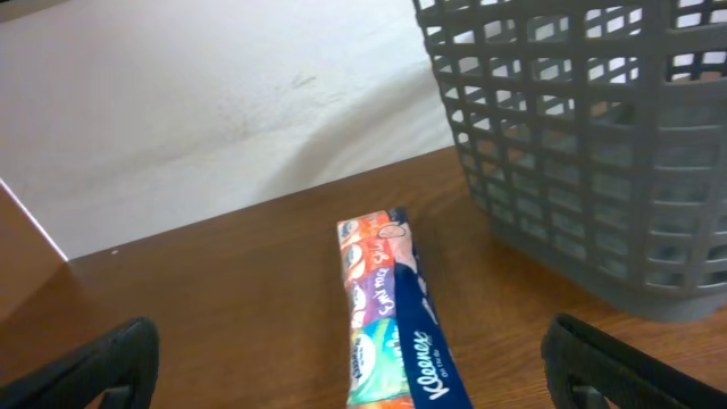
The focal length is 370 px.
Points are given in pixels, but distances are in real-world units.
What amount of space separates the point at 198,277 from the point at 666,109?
501mm

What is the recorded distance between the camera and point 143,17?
1.656 ft

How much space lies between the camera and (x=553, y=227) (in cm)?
29.6

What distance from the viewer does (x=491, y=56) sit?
247 mm

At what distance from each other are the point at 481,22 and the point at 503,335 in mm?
229

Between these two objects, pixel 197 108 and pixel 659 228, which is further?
pixel 197 108

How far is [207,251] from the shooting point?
0.544 meters

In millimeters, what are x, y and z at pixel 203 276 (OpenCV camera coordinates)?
(-213, 94, 487)

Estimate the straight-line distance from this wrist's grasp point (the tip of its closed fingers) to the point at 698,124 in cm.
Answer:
18.3

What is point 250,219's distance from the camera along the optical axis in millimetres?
595

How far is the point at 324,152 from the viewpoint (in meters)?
0.615

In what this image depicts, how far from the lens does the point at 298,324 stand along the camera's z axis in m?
0.363

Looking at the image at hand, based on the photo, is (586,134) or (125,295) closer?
(586,134)

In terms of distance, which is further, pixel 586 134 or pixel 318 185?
pixel 318 185

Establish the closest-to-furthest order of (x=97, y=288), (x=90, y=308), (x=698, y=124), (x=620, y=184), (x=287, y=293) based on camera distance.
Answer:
1. (x=698, y=124)
2. (x=620, y=184)
3. (x=287, y=293)
4. (x=90, y=308)
5. (x=97, y=288)

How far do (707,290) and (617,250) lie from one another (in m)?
0.052

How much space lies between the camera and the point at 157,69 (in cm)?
53.7

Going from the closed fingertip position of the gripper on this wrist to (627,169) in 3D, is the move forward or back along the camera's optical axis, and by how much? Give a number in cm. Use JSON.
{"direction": "forward", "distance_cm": 10.8}

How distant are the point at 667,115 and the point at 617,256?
0.371 ft

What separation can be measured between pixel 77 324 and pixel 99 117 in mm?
304

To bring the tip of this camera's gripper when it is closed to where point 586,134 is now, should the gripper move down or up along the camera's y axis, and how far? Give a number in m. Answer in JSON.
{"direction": "up", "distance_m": 0.075}

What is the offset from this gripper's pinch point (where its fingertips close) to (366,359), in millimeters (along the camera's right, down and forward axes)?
(2, 63, 137)

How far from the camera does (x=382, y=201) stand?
1.725ft

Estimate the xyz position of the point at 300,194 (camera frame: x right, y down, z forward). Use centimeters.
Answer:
(-10.8, -1.8, 62.5)

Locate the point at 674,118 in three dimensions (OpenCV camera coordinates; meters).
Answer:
(0.144, -0.040, 0.169)

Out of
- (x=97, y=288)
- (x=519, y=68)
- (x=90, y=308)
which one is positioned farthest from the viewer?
(x=97, y=288)

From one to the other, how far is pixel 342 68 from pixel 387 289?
390mm
